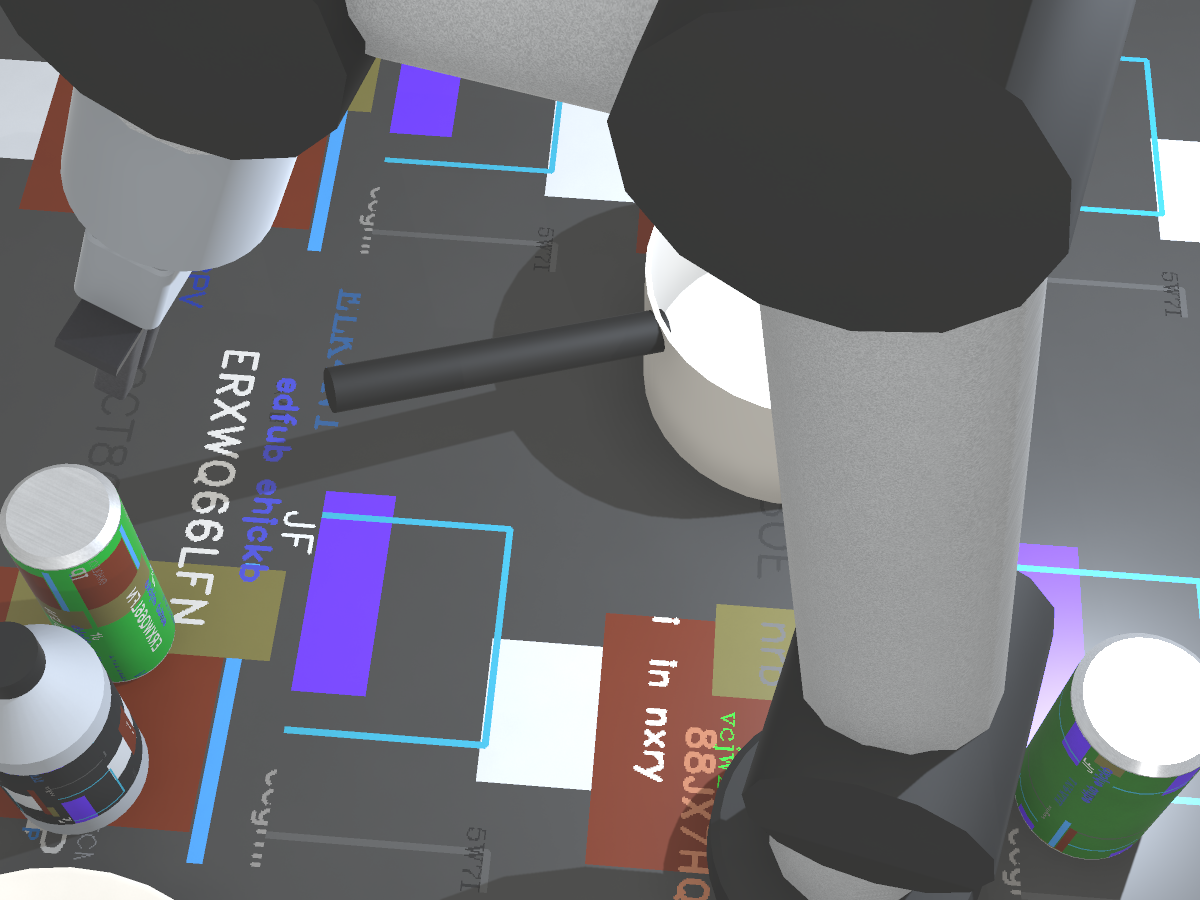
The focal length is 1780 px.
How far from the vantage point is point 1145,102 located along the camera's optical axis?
1.087m

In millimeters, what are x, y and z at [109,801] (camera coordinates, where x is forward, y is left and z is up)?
(833, 229, -164)

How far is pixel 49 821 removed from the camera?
83.2cm

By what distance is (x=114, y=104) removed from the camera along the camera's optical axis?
46.5 centimetres

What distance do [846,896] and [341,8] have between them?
0.500 m

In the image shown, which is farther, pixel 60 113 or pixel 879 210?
pixel 60 113

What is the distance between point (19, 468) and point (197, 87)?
1.812 ft

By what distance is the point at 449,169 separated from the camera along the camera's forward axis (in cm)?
105.3

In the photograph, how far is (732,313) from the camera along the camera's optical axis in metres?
0.999

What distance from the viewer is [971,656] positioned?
0.581 meters

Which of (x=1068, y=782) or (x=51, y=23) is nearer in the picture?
(x=51, y=23)

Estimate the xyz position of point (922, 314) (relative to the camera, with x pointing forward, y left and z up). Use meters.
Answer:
(0.388, -0.070, 0.030)

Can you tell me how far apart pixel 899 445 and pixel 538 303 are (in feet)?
1.828

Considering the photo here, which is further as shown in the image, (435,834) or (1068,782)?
(435,834)

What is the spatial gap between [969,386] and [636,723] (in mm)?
464

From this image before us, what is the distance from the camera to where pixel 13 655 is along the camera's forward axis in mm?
745

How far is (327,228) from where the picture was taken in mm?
1030
